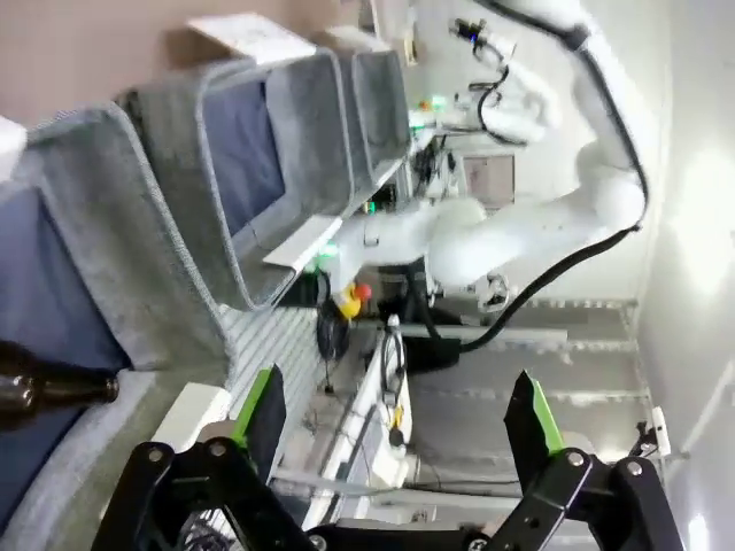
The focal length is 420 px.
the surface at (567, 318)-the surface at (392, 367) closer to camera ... The surface at (392, 367)
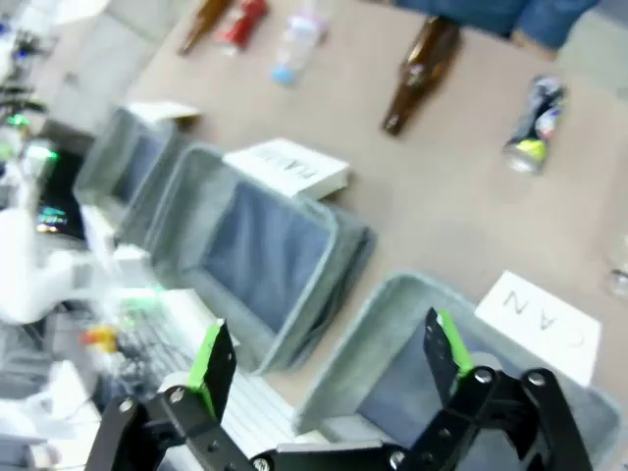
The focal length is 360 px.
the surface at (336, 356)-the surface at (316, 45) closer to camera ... The surface at (336, 356)
